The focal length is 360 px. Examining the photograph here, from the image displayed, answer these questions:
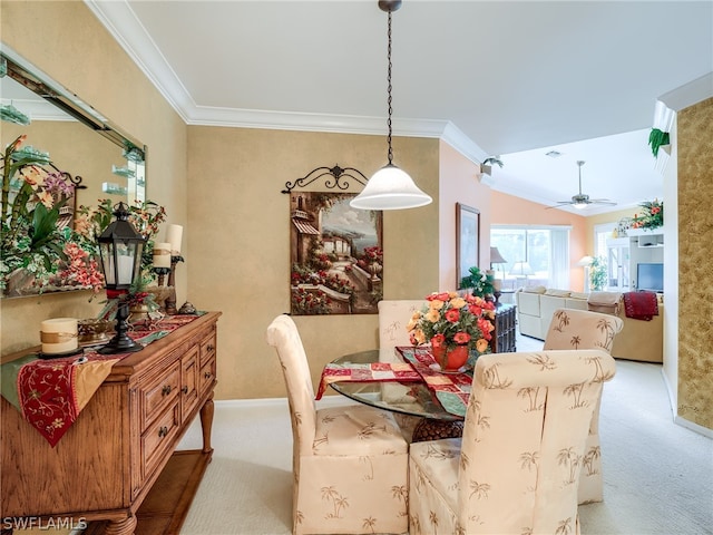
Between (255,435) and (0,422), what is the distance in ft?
6.42

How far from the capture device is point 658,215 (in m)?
6.35

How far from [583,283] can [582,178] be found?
3507 mm

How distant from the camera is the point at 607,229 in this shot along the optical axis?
929 cm

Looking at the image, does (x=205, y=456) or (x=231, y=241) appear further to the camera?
(x=231, y=241)

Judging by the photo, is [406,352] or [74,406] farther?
[406,352]

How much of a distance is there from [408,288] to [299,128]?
6.06ft

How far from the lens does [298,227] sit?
3.39m

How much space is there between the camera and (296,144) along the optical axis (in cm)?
341

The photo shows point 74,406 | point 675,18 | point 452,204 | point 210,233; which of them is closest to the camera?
point 74,406

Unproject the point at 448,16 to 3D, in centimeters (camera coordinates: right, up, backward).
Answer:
(51, 139, -200)

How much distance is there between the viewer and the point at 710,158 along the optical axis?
2.76m

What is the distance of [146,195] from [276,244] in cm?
124

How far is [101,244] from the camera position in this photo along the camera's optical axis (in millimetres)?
1316

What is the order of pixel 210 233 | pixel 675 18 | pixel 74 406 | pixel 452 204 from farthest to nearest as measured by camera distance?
pixel 452 204
pixel 210 233
pixel 675 18
pixel 74 406

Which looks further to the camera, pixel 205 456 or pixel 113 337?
pixel 205 456

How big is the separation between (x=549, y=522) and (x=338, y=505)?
931 millimetres

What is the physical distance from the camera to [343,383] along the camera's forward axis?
6.07 feet

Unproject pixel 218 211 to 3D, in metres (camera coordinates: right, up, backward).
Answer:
(-1.26, 0.51, -3.31)

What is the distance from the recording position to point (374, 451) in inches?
68.7

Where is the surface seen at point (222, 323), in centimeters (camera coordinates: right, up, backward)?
(-124, -52, -334)

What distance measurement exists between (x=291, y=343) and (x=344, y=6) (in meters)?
1.78

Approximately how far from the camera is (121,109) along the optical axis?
81.8 inches
